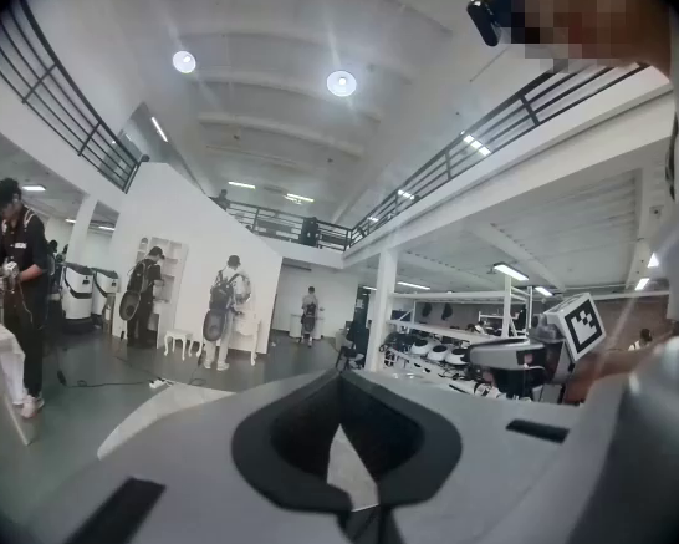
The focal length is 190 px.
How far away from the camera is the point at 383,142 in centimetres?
467.1

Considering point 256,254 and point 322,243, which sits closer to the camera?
point 256,254

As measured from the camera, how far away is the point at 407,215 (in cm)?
270.6

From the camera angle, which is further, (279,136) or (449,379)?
(279,136)

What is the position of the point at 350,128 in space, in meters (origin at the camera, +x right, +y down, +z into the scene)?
(0.298, -4.085, 4.637)

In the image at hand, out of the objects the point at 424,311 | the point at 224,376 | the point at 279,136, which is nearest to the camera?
the point at 224,376

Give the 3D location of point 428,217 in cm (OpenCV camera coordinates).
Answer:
(119.1, -74.3, 234.1)

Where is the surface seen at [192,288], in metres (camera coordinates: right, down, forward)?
(-2.790, 0.284, 3.012)

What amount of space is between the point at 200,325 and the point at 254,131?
568.7cm

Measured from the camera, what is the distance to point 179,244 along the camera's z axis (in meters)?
2.83

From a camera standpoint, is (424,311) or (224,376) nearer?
(224,376)

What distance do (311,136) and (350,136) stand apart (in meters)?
1.16

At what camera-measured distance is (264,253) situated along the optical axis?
11.983 ft

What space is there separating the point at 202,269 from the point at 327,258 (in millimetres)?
3365

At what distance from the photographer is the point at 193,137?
430.9cm

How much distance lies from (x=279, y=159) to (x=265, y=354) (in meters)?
6.22

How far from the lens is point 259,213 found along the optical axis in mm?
5328

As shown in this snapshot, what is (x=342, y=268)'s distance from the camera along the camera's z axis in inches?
227.30

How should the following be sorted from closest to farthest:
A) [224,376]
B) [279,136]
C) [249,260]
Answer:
[224,376] < [249,260] < [279,136]

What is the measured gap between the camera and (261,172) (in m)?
6.66

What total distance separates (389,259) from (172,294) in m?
4.01

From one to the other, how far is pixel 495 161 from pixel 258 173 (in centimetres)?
771.7

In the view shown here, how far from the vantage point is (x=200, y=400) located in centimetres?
65.8
